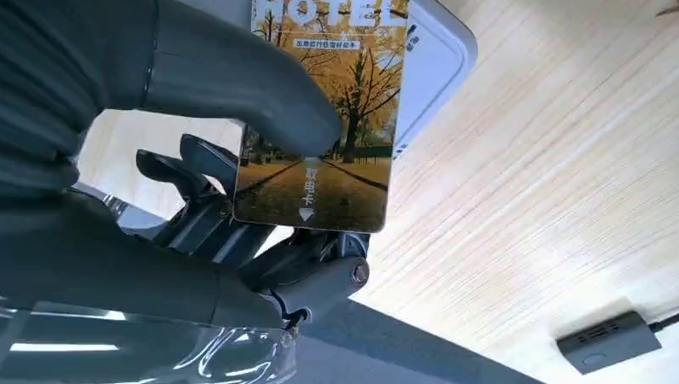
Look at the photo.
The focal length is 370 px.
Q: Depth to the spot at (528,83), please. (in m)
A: About 0.18 meters.
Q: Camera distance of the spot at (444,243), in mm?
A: About 249 millimeters.
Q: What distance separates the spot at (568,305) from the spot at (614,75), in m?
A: About 0.20 meters.
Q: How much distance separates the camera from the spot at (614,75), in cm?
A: About 18 centimeters.
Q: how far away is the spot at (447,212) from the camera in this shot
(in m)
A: About 0.23 meters.
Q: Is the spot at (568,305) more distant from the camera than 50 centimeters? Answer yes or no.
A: No.
